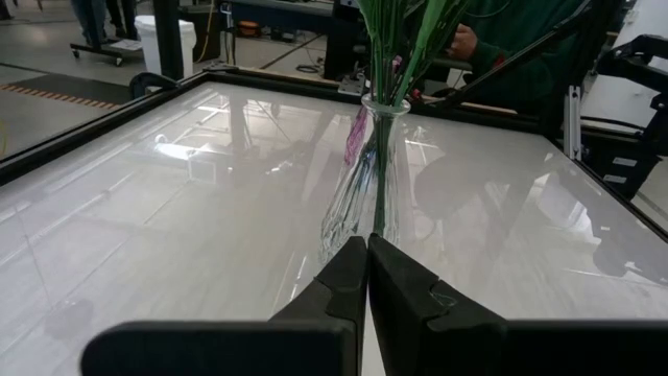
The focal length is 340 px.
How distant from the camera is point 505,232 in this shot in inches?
15.88

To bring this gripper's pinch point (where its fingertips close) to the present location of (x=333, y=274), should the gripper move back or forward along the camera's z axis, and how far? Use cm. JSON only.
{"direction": "back", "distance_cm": 3.3}

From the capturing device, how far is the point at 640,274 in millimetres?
369

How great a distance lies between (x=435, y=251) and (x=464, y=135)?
390 mm

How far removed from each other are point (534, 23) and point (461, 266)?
791mm

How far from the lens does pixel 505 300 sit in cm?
31.2

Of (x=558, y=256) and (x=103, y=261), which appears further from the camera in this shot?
(x=558, y=256)

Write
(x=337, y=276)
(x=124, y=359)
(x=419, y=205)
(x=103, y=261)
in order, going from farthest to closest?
(x=419, y=205)
(x=103, y=261)
(x=337, y=276)
(x=124, y=359)

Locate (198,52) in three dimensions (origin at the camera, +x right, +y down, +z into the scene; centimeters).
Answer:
(-147.1, -148.6, 358.4)

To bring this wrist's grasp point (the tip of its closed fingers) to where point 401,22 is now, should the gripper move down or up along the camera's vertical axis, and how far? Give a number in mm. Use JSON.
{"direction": "up", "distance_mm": 123}

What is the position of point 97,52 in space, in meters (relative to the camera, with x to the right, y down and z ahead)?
(-2.635, -1.535, 3.683)

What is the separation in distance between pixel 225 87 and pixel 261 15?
0.413m

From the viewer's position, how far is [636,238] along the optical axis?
0.430 metres

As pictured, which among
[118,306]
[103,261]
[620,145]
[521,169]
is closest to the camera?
[118,306]

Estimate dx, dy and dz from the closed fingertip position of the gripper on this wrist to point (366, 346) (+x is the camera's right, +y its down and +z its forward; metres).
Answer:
(0.012, 0.096, 0.142)

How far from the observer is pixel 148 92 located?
2.027ft

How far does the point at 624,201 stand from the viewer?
0.509 metres

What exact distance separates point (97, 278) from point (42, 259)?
0.054 metres

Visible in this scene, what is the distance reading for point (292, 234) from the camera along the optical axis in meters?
0.347

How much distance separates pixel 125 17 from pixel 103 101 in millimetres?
1361

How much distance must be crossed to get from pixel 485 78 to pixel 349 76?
328 millimetres

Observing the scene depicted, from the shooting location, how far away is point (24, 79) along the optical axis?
3.254 meters

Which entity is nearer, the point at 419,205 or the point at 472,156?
the point at 419,205

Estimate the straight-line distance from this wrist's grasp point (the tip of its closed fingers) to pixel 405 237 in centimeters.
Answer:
27.0

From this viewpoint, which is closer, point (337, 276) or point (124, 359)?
point (124, 359)

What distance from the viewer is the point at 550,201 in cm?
48.5

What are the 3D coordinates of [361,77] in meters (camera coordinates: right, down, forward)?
(0.064, -0.292, 0.864)
